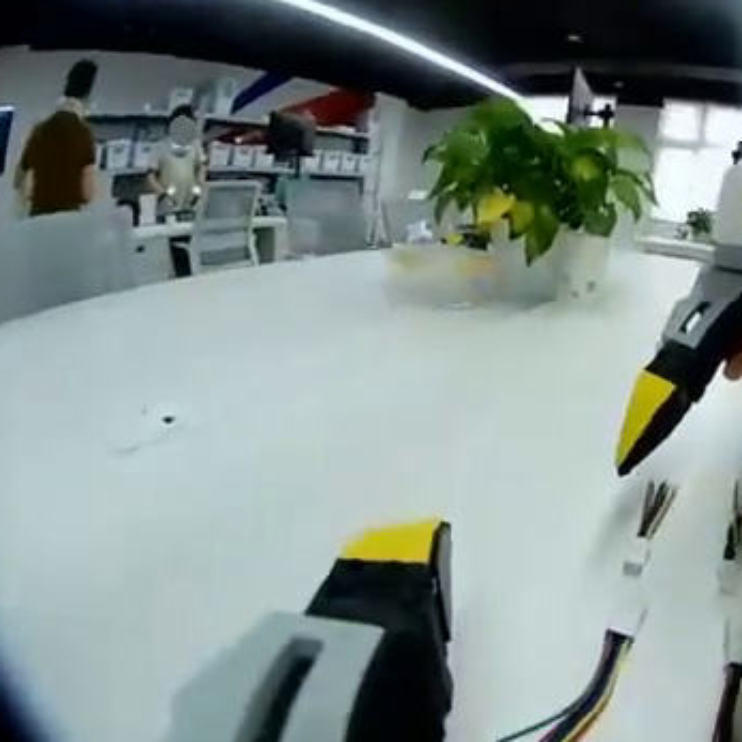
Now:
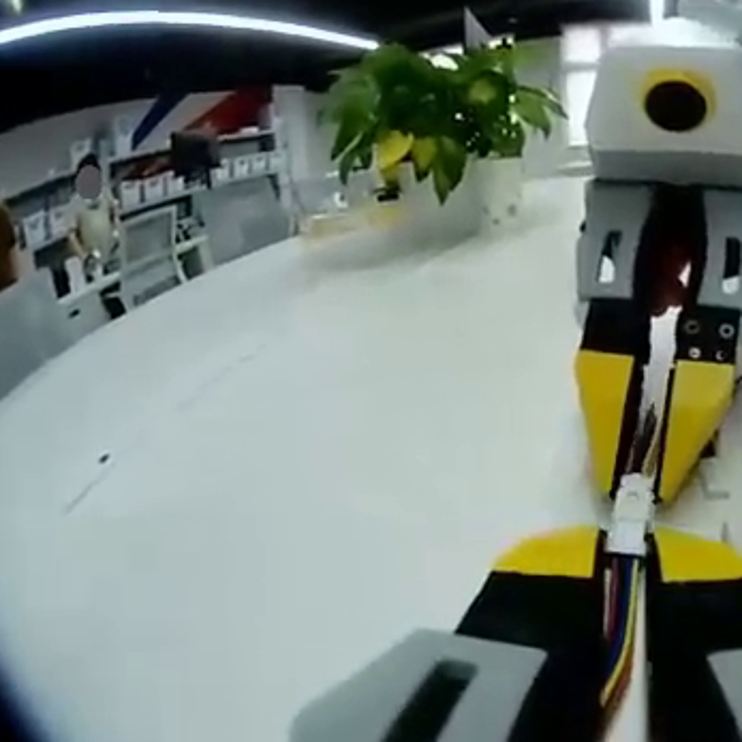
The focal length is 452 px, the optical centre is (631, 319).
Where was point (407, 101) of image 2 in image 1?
[514, 162]
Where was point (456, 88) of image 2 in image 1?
[561, 159]
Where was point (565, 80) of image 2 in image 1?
[660, 153]
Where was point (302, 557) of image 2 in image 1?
hidden
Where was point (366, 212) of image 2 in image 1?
[456, 256]
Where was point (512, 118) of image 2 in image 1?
[607, 198]
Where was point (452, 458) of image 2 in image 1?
[511, 506]
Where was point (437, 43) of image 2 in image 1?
[542, 90]
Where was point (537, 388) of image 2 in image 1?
[593, 462]
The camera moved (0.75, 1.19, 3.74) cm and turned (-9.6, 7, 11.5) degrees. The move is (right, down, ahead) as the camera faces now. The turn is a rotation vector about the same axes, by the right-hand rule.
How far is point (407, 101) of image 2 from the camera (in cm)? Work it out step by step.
Match in image 1: (514, 162)
Lens distortion: too large to triangulate
Estimated depth ≈ 50.0 cm
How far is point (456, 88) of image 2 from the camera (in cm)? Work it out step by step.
Match in image 1: (561, 159)
Lens distortion: too large to triangulate
Estimated depth ≈ 53.2 cm
